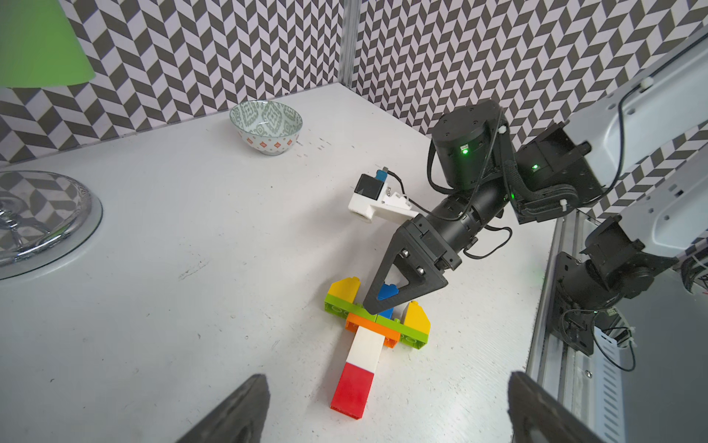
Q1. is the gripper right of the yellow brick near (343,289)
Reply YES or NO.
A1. YES

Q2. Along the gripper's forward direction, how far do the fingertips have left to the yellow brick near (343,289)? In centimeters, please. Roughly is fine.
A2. 18 cm or so.

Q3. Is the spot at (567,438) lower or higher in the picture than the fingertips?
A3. The spot at (567,438) is lower in the picture.

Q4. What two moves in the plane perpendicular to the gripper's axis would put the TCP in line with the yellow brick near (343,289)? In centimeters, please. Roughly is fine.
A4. You'd move 4 cm to the left and 11 cm down.

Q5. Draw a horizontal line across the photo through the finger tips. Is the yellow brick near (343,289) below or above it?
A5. In the photo, the yellow brick near (343,289) is above the finger tips.

